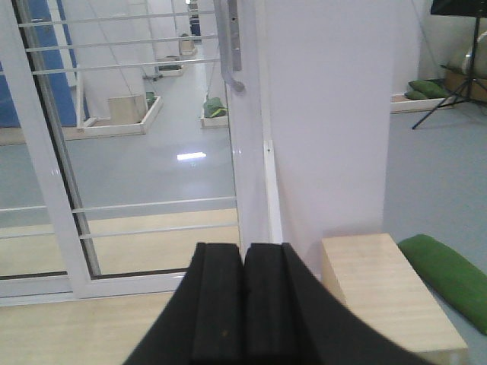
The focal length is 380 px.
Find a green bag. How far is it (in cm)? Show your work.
Pixel: (214, 108)
Opposite edges: (203, 108), (224, 106)
Apparent size = √((224 - 203)² + (108 - 106)²) = 21 px
Real size ≈ 6.7 cm
Depth = focal length × real size / apparent size = 380 × 6.7 / 21 = 121.2 cm
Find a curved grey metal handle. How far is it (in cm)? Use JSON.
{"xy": [224, 38], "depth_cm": 108.9}
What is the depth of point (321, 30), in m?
1.122
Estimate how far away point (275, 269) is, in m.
0.103
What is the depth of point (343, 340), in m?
0.073
